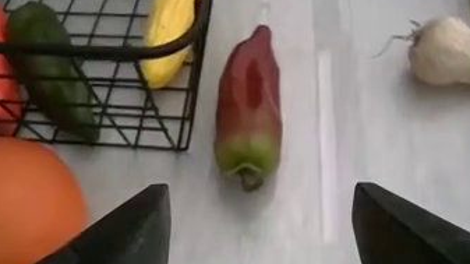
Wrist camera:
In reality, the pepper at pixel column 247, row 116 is 1.5in wide.
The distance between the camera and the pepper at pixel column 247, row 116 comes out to 10.6in.
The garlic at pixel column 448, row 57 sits 11.7in from the camera.
